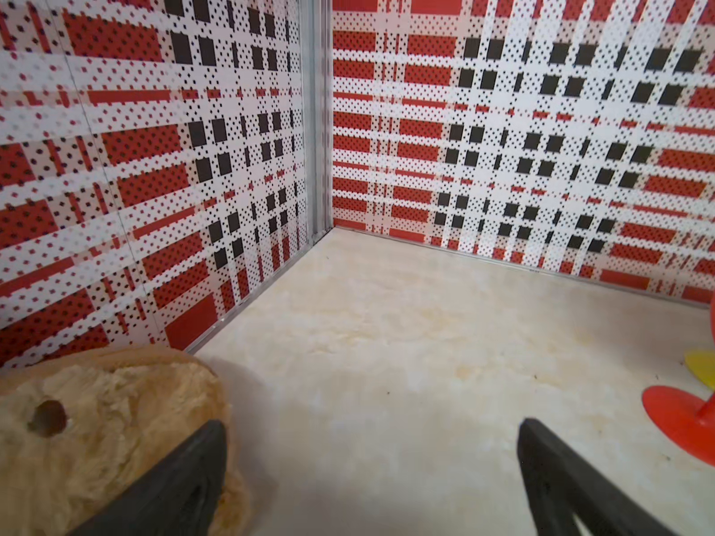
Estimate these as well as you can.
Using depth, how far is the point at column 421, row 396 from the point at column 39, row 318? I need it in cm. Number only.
29.4
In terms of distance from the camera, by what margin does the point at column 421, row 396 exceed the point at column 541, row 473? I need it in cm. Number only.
18.4
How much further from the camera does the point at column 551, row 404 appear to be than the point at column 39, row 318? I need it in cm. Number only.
4.1
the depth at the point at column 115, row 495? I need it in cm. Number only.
12.7
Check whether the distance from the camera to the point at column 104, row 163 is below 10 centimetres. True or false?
False.
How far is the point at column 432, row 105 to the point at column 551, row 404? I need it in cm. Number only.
39.8
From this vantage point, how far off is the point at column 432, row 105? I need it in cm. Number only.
45.1
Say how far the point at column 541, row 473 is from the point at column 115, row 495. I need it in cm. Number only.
15.9
